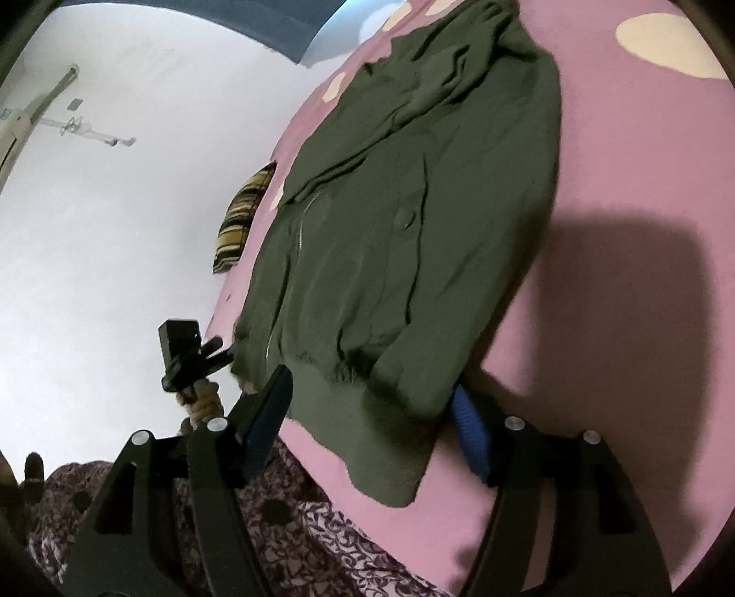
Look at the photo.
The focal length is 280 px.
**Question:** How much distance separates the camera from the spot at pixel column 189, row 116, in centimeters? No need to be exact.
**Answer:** Approximately 98 cm

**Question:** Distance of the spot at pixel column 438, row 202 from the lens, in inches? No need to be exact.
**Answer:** Approximately 6 in

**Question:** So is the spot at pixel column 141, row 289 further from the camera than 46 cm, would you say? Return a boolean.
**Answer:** True

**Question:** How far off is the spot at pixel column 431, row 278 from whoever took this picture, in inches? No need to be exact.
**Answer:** Approximately 5 in

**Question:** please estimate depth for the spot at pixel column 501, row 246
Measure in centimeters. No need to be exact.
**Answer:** Approximately 11 cm

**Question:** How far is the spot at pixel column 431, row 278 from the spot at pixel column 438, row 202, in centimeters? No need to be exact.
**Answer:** Approximately 5 cm

